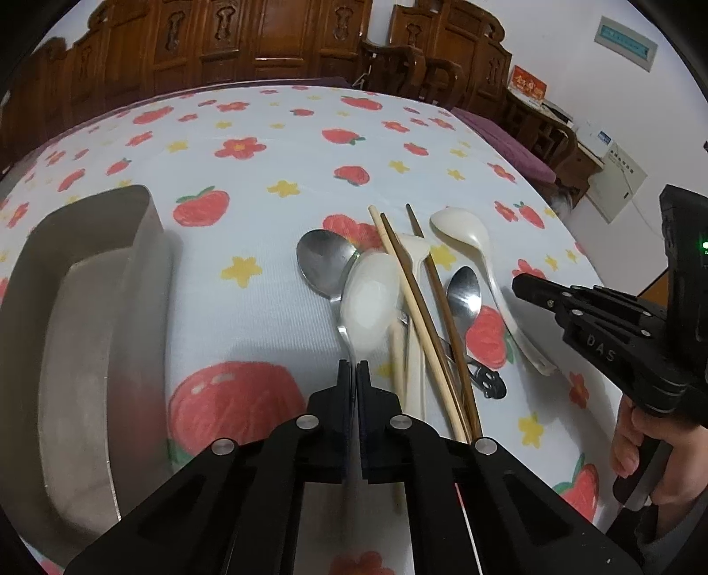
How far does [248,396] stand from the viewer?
126mm

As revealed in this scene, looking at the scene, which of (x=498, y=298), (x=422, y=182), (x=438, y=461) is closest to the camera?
(x=438, y=461)

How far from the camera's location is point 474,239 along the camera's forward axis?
0.679 feet

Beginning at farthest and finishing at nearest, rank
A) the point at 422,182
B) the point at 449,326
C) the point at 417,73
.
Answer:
the point at 417,73 → the point at 422,182 → the point at 449,326

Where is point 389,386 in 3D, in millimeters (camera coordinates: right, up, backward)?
(20, -47, -144)

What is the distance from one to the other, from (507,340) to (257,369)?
0.562 feet

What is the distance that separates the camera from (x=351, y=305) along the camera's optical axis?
14.8 cm

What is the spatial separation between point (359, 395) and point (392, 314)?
0.215 ft

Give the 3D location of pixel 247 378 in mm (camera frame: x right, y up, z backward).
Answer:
(-55, -41, -130)

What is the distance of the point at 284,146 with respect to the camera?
26.1 centimetres

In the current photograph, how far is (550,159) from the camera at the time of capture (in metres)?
0.867

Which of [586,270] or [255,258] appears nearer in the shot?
[255,258]

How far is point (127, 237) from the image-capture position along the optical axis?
14.0cm

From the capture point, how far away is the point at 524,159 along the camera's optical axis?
2.485 feet

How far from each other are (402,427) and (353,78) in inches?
49.00

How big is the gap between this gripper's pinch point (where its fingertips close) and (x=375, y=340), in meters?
0.026

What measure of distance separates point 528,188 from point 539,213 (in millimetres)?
78

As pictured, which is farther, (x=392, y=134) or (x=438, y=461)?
(x=392, y=134)

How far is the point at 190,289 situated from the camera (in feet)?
0.491

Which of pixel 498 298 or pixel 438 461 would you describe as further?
pixel 498 298

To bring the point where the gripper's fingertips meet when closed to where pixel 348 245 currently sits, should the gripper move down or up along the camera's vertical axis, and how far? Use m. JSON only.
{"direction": "up", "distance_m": 0.069}

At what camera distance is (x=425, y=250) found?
18.0 cm

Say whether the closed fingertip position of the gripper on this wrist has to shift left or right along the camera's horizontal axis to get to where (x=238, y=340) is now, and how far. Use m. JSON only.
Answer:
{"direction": "left", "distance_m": 0.063}

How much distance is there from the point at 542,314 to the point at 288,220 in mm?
232

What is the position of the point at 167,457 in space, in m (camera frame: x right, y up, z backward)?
(-0.091, -0.077, -0.093)

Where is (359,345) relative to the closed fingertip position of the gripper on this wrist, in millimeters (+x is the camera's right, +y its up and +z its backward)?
(4, 11, -15)

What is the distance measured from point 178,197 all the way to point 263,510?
241 millimetres
